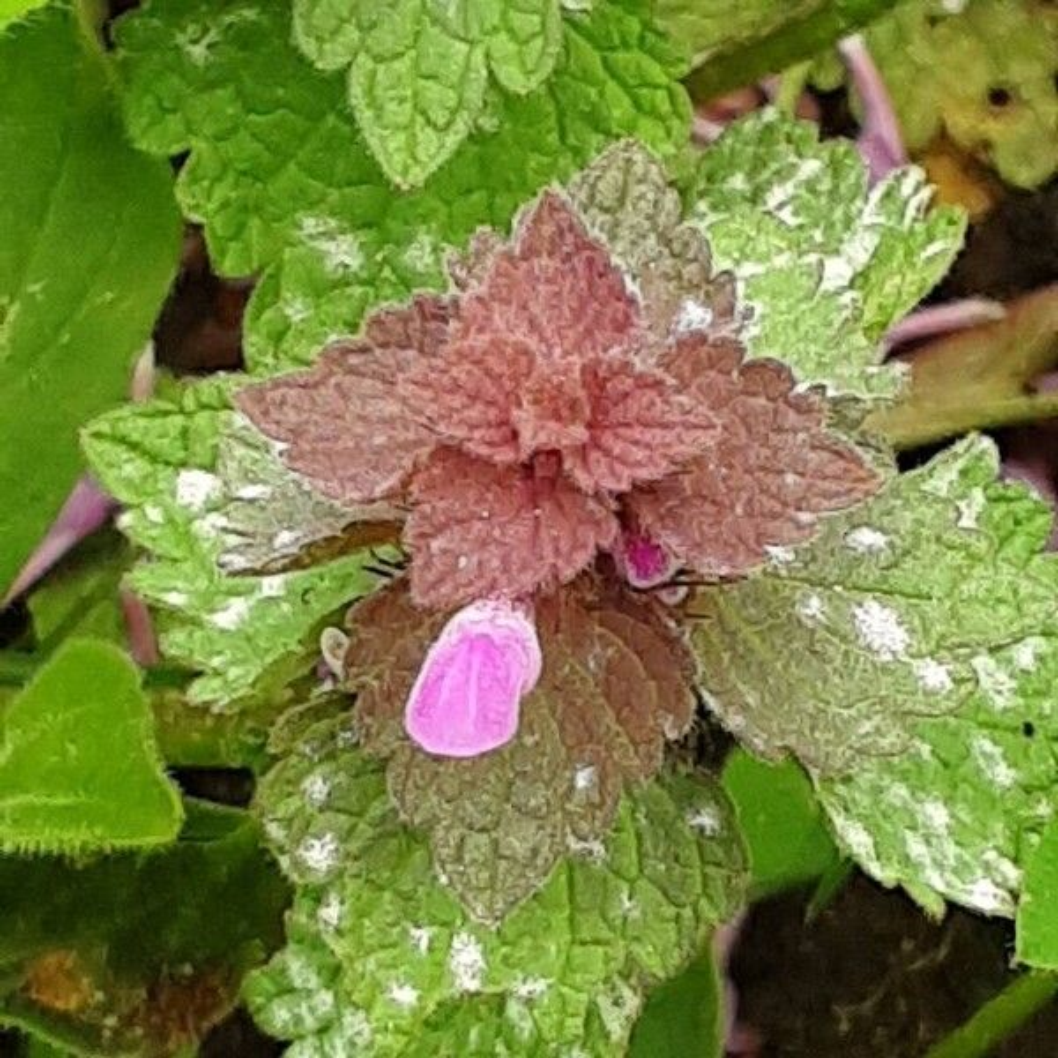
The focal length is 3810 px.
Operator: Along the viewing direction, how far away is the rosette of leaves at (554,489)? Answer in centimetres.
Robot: Roughly 12.7 cm from the viewpoint.
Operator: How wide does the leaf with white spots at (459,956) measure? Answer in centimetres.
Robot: Around 1.7 cm across.
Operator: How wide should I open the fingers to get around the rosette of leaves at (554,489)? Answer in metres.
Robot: 0.026 m wide.
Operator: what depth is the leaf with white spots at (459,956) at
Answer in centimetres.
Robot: Estimated at 14.5 cm.
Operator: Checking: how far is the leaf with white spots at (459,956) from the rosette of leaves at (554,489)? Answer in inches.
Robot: Best guess: 1.0 in.
